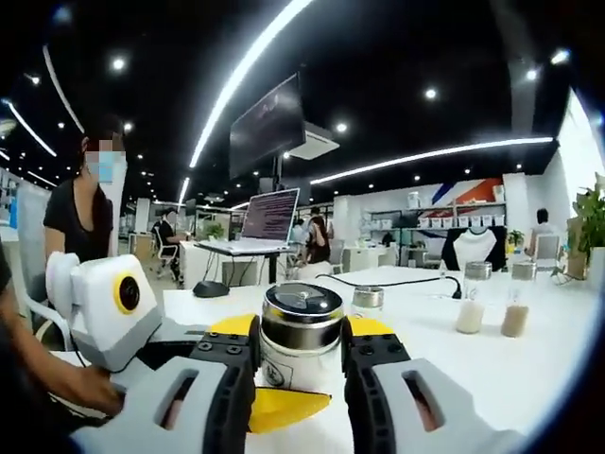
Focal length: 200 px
the mouse at pixel (210, 288) z-depth	44cm.
the laptop at pixel (265, 222) z-depth	87cm.
the short jar at pixel (367, 300) z-depth	24cm.
pixel (414, 124) z-depth	272cm.
pixel (341, 74) z-depth	195cm.
pixel (410, 92) z-depth	199cm.
pixel (342, 335) distance to camera	10cm.
